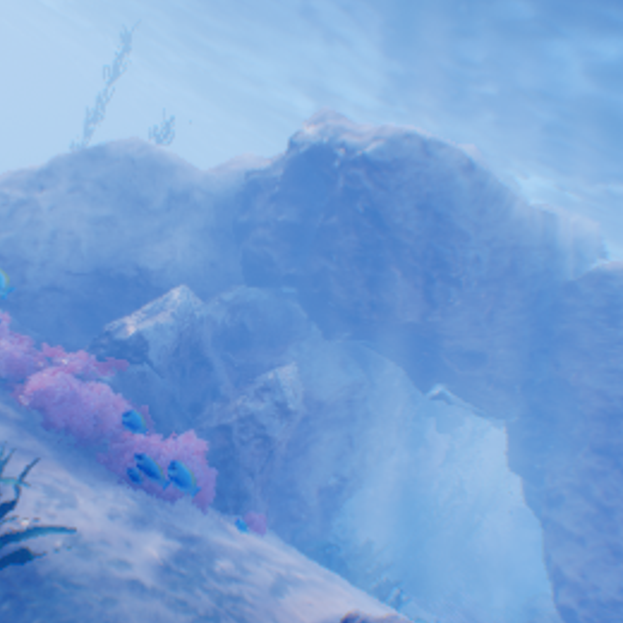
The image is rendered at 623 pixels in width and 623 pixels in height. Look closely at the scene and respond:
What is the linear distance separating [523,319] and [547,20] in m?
6.79

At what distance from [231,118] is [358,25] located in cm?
3000

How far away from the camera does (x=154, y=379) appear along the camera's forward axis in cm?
1216

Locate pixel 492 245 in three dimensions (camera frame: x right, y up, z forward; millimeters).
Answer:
(2981, 1093, 14163)

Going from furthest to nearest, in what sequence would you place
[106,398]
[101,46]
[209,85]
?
[101,46]
[209,85]
[106,398]

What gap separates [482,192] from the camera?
13.9 m

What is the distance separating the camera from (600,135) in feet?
72.8

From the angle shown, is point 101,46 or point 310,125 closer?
point 310,125

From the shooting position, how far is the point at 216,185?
51.4 feet

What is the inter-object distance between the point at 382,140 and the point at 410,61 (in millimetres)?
11723

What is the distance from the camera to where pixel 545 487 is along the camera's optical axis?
16.4 metres

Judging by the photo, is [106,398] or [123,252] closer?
[106,398]

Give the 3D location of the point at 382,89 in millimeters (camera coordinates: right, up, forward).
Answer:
(2216, 7718, 28389)

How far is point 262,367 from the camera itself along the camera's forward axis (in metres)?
14.2

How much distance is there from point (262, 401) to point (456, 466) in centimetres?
1393

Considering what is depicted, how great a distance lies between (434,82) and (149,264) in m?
14.1

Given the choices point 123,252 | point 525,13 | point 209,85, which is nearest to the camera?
point 123,252

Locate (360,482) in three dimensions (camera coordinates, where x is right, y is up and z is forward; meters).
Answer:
(1.23, -4.85, 21.88)

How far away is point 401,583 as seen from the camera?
20.0m

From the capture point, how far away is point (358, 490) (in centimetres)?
2152

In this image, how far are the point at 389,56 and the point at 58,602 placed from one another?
2137cm

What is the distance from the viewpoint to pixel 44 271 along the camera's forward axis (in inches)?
526

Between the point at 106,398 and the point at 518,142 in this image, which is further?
the point at 518,142
